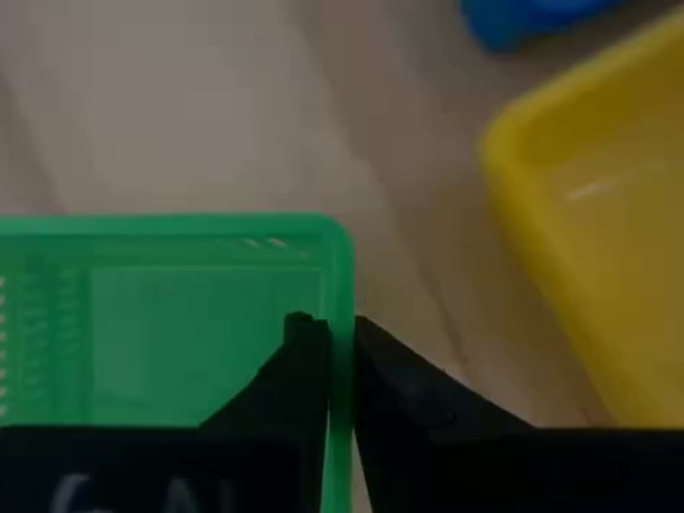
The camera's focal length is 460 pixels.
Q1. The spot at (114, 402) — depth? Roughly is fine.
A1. 16 centimetres

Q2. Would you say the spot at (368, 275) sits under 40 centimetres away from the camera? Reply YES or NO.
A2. YES

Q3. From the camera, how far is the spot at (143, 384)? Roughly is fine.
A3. 16 centimetres

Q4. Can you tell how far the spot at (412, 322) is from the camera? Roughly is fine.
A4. 16 centimetres

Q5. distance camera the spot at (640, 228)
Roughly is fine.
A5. 16 centimetres

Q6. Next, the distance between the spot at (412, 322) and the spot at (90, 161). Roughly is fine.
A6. 13 centimetres

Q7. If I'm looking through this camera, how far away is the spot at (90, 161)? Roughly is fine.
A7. 17 centimetres

